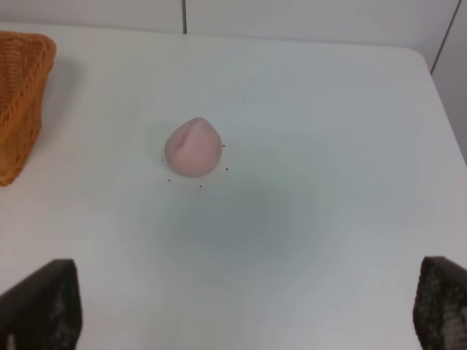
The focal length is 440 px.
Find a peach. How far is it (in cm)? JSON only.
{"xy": [193, 148], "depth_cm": 47.5}
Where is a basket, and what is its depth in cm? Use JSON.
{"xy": [18, 102], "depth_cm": 45.6}
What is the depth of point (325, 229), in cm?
44.3
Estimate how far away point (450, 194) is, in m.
0.472
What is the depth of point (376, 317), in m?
0.384
